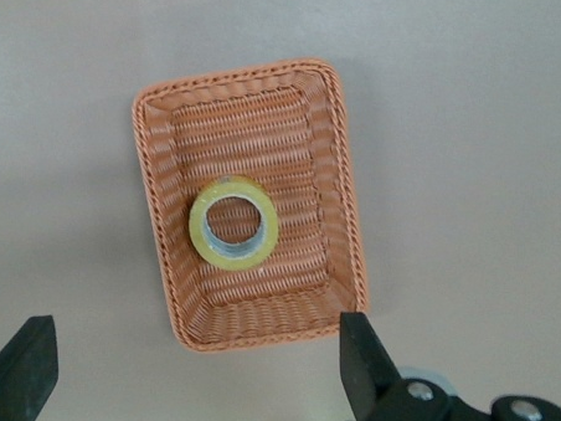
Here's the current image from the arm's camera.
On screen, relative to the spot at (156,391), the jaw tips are higher.
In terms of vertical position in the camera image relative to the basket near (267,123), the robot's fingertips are further down.
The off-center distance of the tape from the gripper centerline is 0.013m right.
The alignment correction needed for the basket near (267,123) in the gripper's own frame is 0.060m right and 0.039m up.
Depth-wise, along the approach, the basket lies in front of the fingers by 0.429m.
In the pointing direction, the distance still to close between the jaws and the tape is 0.399m.
